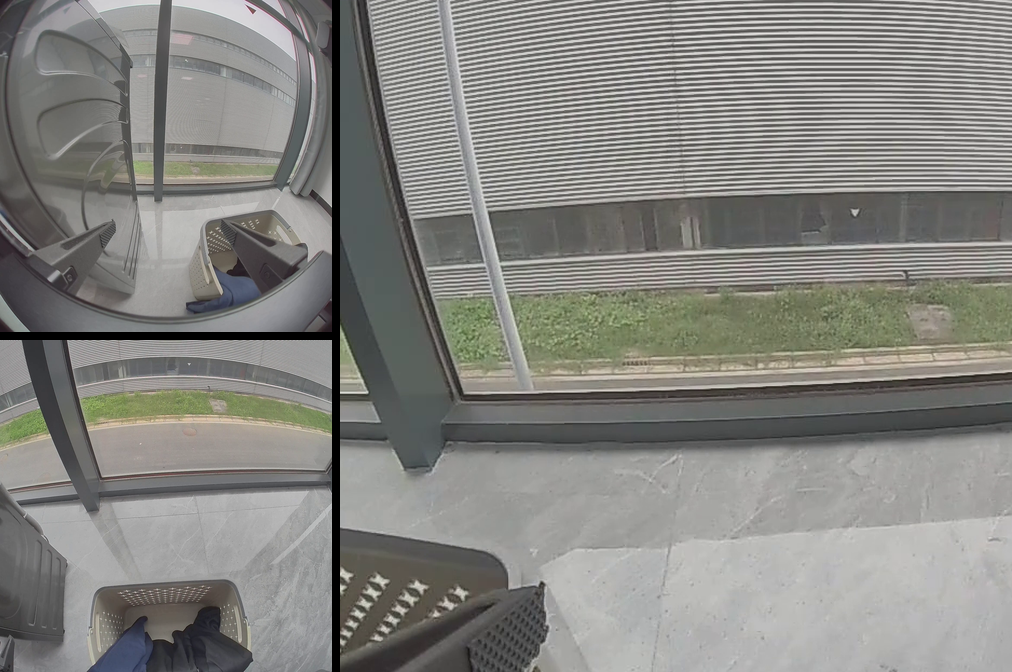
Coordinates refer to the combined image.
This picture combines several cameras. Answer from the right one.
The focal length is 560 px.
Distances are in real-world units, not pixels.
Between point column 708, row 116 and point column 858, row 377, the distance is 54.6 cm.
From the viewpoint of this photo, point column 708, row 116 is 81.5 cm away.
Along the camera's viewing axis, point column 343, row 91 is 78.0 cm out.
